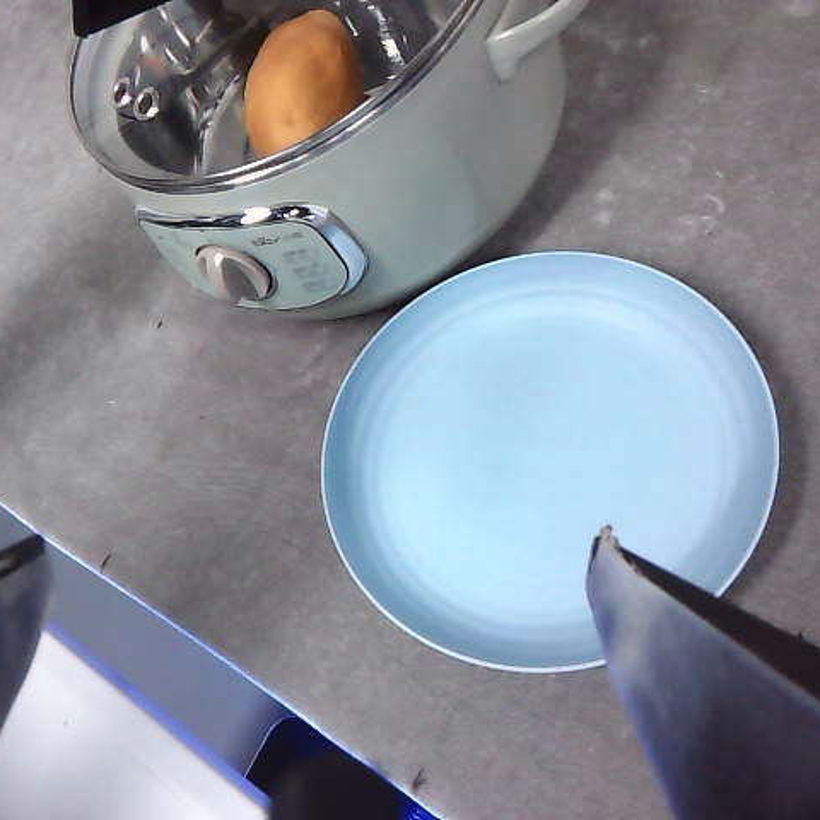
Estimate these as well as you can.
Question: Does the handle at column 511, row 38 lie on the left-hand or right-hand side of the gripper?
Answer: Right for the handle at column 511, row 38.

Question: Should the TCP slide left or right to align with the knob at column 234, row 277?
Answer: Left, as far as I can tell.

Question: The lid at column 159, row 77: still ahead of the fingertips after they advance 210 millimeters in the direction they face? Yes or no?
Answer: Yes

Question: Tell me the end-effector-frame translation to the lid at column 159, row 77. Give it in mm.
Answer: It's 97 millimeters to the left, 89 millimeters up and 388 millimeters forward.

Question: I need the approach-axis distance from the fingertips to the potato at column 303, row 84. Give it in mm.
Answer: Estimated 310 millimeters.

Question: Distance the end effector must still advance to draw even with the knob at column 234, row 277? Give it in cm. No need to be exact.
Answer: 26 centimeters.

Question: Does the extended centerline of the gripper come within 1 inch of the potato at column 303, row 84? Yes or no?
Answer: No

